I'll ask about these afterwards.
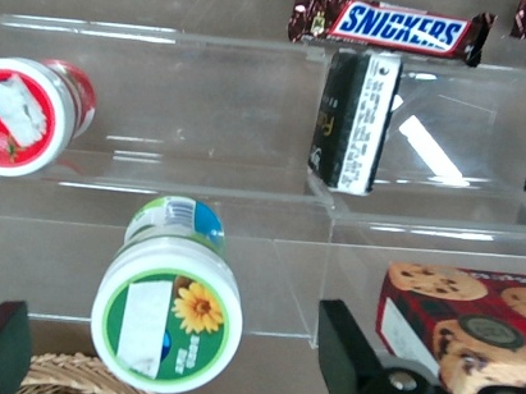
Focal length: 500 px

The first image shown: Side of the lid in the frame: left.
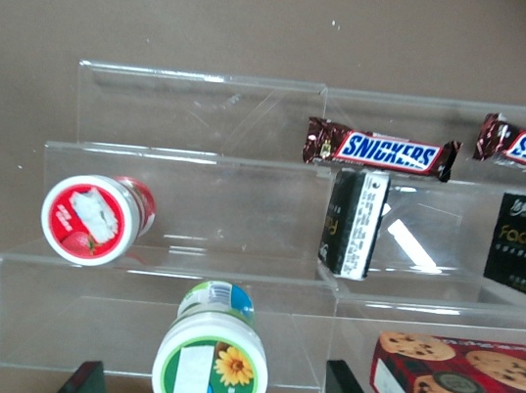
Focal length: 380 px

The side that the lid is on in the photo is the left.
